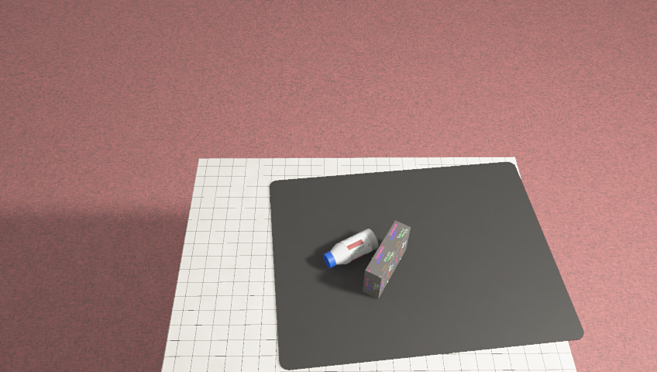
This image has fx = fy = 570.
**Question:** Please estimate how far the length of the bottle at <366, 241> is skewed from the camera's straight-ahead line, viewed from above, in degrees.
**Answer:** 60 deg

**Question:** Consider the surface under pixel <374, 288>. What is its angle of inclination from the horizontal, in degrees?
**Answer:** 90 deg

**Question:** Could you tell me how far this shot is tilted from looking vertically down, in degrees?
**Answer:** 39 deg

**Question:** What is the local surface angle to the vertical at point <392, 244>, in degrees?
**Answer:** 90 deg

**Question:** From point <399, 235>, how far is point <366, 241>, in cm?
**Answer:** 7 centimetres

